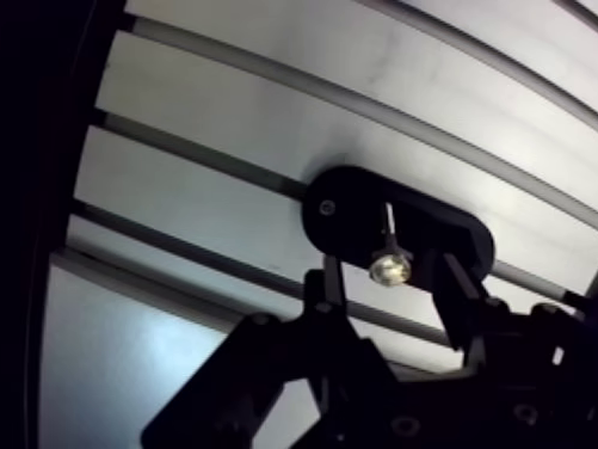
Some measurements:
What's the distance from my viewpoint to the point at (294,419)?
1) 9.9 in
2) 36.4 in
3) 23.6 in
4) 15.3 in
1
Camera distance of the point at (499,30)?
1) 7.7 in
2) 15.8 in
1
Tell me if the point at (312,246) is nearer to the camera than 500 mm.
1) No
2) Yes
2
